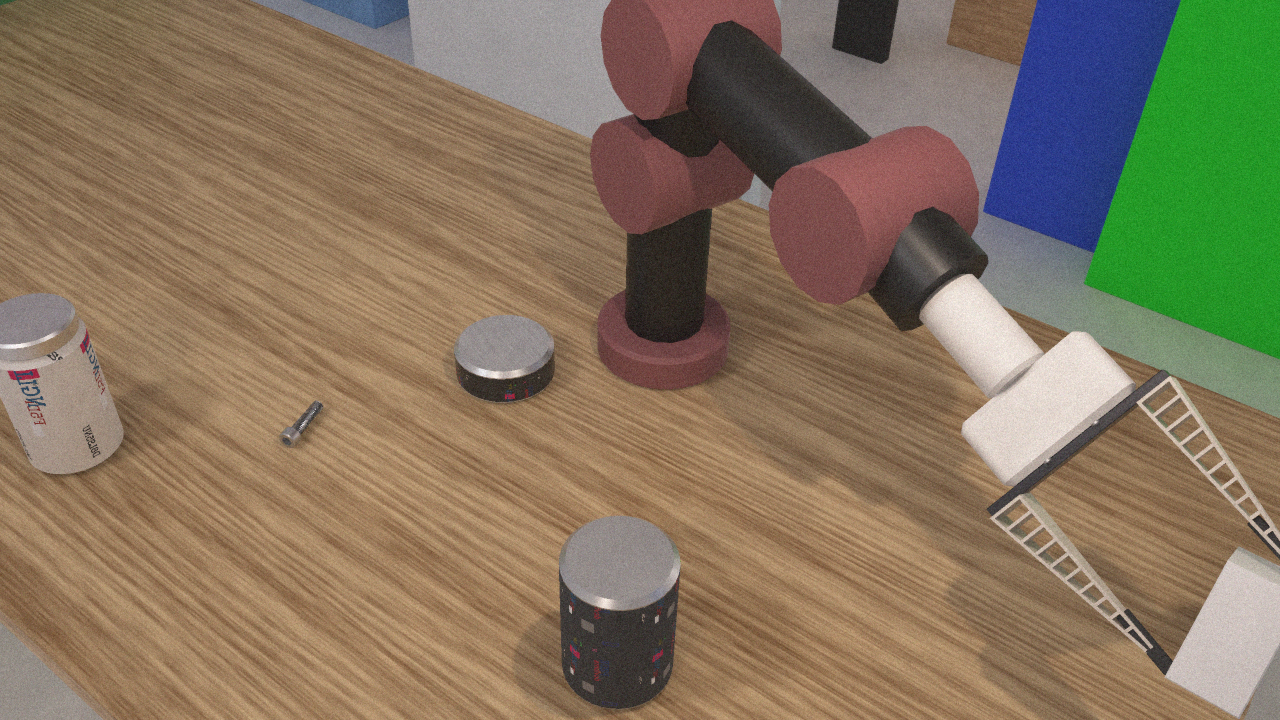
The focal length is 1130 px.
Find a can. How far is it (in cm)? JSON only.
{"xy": [618, 610], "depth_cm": 65.8}
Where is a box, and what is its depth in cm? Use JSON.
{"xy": [1232, 635], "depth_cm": 56.1}
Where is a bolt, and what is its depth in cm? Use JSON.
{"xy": [300, 425], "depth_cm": 90.8}
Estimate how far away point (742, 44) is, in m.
0.761
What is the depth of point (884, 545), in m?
0.841
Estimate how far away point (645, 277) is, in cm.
92.7
